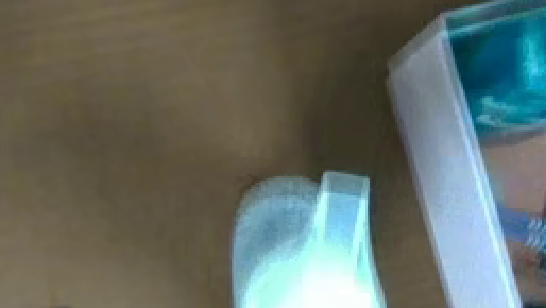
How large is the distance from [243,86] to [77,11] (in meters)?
0.09

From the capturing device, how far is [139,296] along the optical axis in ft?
1.14

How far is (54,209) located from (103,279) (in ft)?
0.14

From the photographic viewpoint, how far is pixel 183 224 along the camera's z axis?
1.158 feet

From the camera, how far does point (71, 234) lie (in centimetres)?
34.9

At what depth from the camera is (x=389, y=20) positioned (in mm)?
367

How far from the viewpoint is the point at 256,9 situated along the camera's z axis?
1.196 feet

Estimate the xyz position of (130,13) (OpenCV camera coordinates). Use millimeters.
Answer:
(-74, -74, 360)

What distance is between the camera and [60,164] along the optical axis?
0.35 metres

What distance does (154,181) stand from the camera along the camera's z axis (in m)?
0.35

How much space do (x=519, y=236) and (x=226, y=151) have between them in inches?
6.27

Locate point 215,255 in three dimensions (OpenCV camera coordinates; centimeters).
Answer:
(-2.8, 5.0, 35.2)

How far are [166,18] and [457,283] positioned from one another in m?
0.20

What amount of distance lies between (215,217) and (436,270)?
11.7 cm

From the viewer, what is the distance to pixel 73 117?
0.35 metres

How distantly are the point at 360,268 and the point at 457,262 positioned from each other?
6.01 inches

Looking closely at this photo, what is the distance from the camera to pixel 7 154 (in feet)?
1.15

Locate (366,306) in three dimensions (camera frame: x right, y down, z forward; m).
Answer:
(0.025, 0.041, 0.189)
